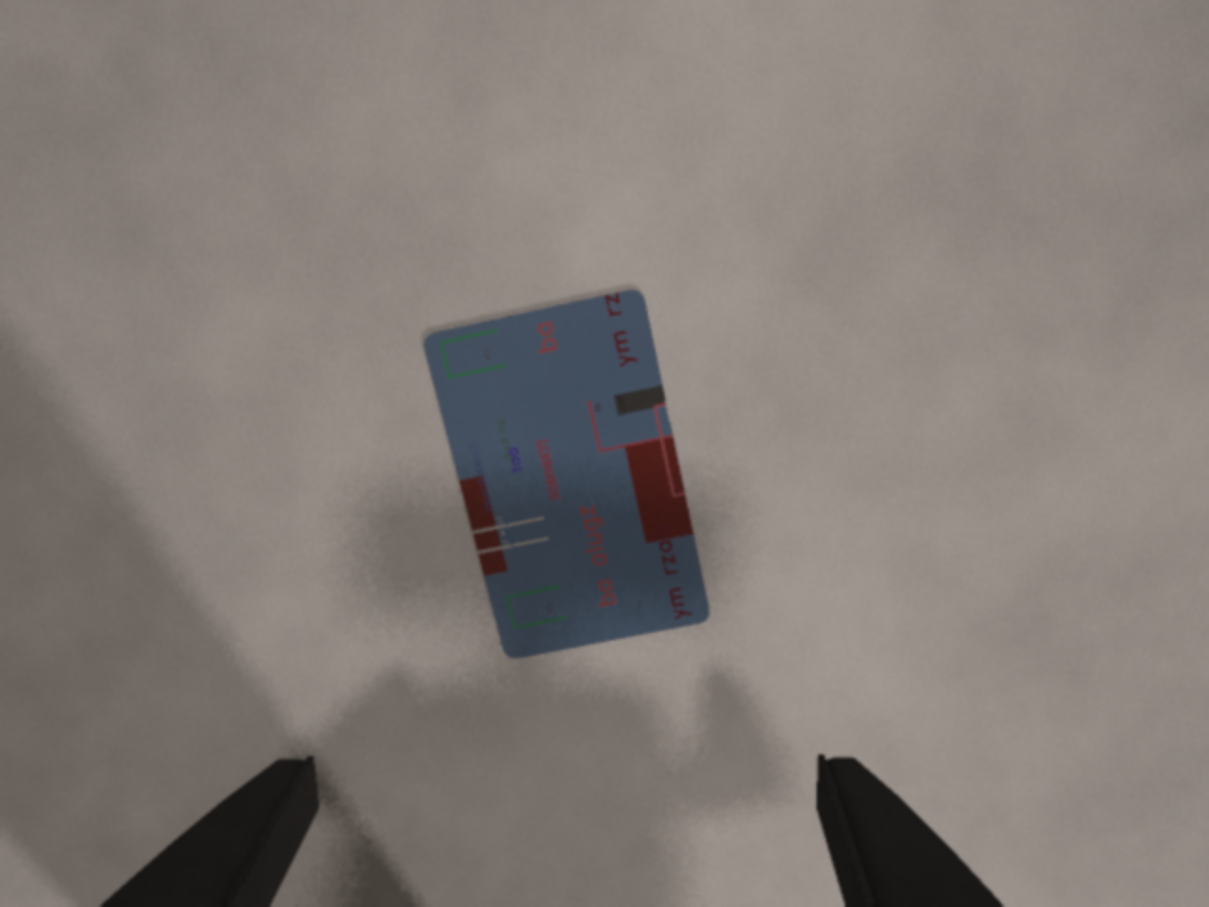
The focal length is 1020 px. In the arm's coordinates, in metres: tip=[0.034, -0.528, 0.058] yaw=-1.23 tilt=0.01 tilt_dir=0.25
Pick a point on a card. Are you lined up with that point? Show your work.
Card: pixel (569, 473)
Going straight down, the gripper lands at: (595, 513)
Error right in the picture ≈ -0.006 m
Error up in the picture ≈ 0.010 m
Picture right, in the arm's axes = (cos(yaw), sin(yaw)) = (cos(-1.23), sin(-1.23)) = (0.334, -0.942)
Picture up, in the arm's axes = (-sin(yaw), cos(yaw)) = (0.942, 0.334)
Move = error right * picture right + error up * picture up = -0.006 * (0.334, -0.942) + 0.010 * (0.942, 0.334) = (0.007, 0.009) m
New position = tip + move = (0.034, -0.528) + (0.007, 0.009) = (0.041, -0.519) m
Length of the move = sqrt(0.007^2 + 0.009^2) = 0.011 m
Lined up (within 0.02 m)? 0.011 < 0.02, so yes
